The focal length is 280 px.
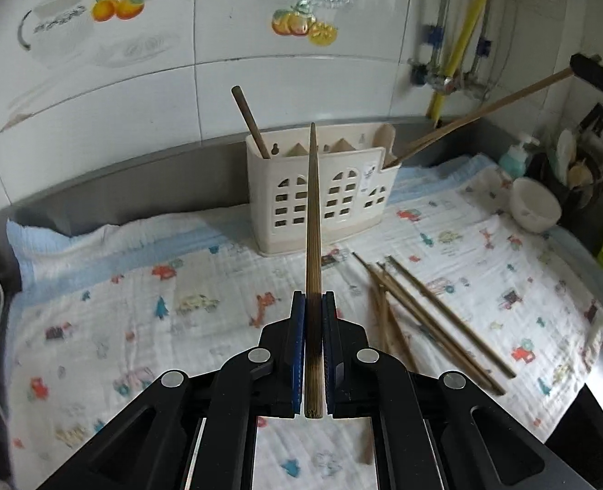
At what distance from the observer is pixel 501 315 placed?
12.01 inches

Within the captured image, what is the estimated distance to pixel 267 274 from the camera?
1.129ft

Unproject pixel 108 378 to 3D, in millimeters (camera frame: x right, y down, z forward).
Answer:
(-209, 146, 226)

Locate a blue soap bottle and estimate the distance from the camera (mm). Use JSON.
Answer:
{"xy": [515, 160], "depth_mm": 459}

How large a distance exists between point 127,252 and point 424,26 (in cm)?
60.4

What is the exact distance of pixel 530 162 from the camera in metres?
0.465

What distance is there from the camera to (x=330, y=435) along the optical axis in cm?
21.6

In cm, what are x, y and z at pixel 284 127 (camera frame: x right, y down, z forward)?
(-2.7, -17.6, 40.0)

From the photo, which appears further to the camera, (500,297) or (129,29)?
(500,297)

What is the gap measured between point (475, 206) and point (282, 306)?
419 mm

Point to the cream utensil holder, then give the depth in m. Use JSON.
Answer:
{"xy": [266, 196], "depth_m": 0.296}

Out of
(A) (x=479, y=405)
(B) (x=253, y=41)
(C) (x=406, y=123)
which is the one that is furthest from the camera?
(C) (x=406, y=123)

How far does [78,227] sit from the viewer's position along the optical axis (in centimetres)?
31.6

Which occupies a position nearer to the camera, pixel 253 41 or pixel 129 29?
pixel 129 29

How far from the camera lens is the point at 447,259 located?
1.232ft

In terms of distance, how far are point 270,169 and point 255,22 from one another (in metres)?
0.204

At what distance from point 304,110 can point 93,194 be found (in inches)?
13.05

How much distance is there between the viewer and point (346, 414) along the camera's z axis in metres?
0.063

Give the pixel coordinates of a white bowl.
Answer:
(534, 205)

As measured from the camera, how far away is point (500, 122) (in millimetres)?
518
